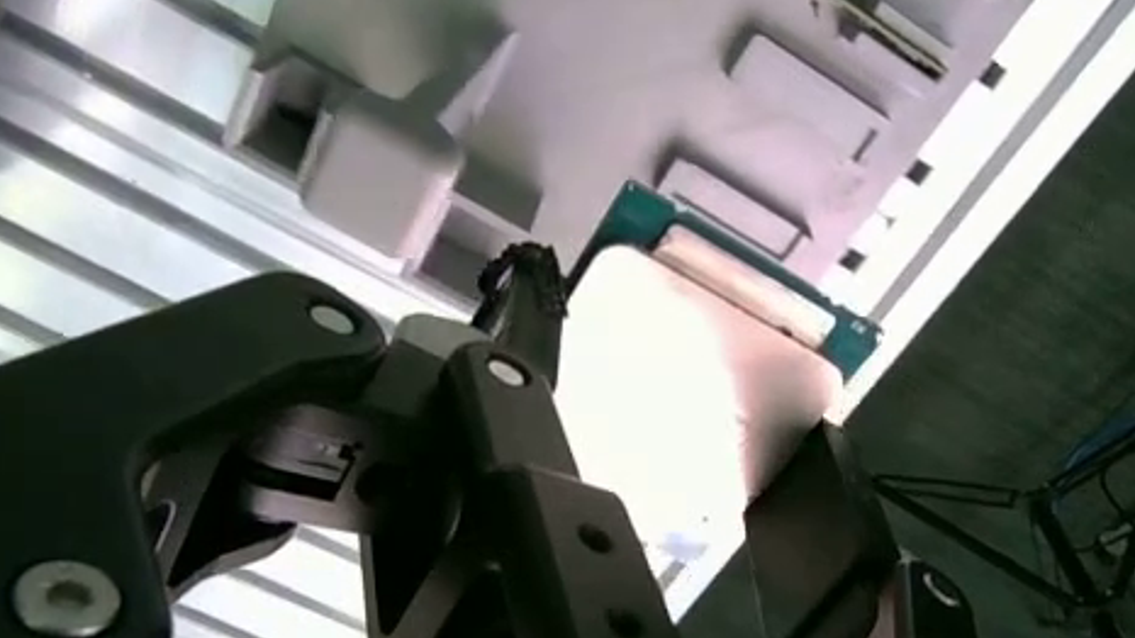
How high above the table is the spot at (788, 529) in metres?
Its height is 0.229 m.
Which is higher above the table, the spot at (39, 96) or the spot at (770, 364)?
The spot at (770, 364) is higher.
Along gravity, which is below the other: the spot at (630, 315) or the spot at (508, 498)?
It's the spot at (630, 315).
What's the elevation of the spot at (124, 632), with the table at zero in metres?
It's 0.305 m up.
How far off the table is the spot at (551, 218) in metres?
It's 0.000 m up.
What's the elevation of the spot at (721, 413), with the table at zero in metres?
Its height is 0.220 m.
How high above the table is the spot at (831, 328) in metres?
Its height is 0.217 m.
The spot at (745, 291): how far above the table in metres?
Its height is 0.218 m.
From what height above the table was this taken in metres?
It's 0.351 m up.
